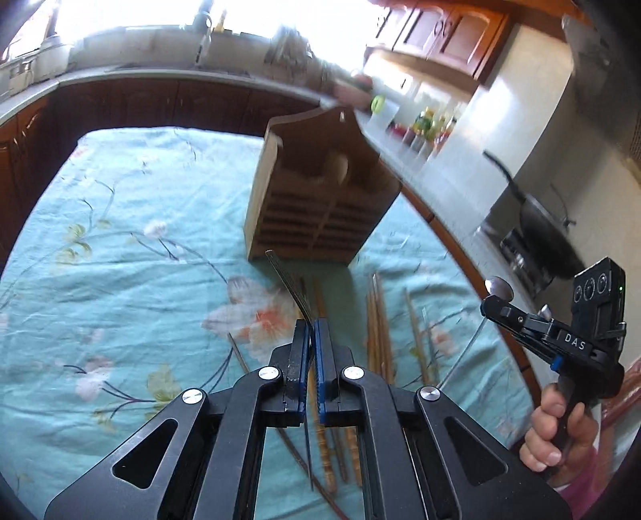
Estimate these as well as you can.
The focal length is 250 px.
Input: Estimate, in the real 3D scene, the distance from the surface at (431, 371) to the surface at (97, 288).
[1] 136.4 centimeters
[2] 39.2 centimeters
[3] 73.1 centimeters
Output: 2
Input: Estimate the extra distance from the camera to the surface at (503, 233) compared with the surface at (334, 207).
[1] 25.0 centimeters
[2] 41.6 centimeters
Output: 2
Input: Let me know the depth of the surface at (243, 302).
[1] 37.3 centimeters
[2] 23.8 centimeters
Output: 2
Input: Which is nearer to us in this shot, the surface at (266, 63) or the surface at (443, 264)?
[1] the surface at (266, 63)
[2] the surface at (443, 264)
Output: 2
